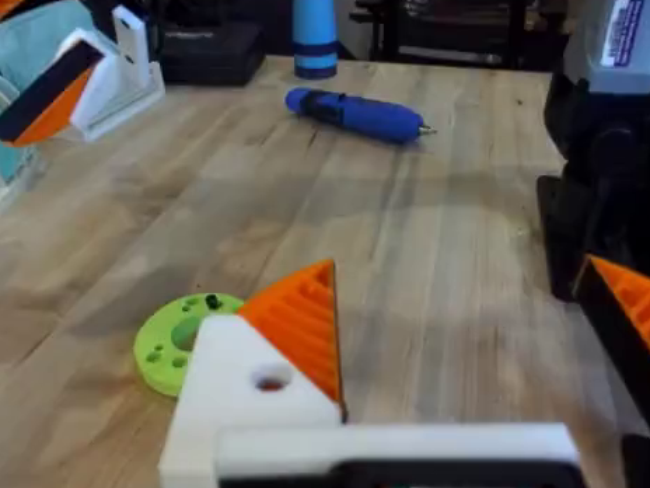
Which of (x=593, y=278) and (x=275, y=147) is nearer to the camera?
(x=593, y=278)

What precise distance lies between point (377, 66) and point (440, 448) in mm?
897

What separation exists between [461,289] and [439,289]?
0.019 m

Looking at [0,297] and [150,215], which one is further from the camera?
[150,215]

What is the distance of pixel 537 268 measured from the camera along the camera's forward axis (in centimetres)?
44.7

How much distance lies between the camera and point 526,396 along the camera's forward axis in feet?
1.111

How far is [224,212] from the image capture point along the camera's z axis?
0.532 meters

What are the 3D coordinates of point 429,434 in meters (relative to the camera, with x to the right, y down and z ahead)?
(0.019, 0.034, 0.091)

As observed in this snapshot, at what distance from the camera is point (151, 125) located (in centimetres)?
71.9

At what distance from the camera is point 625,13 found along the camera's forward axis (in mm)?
346

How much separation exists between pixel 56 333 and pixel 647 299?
1.311ft

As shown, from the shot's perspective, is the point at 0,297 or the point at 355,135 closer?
the point at 0,297

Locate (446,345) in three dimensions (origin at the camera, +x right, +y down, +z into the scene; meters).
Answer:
(0.090, 0.076, 0.376)

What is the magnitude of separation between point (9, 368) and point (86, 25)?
1.647 feet

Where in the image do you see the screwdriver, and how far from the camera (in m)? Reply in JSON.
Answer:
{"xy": [355, 111], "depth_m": 0.661}

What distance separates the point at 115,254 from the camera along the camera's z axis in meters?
0.479

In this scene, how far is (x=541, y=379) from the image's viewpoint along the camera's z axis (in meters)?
0.349

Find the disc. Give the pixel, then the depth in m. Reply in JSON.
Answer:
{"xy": [178, 342], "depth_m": 0.371}

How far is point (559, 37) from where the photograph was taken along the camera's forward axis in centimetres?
176.3
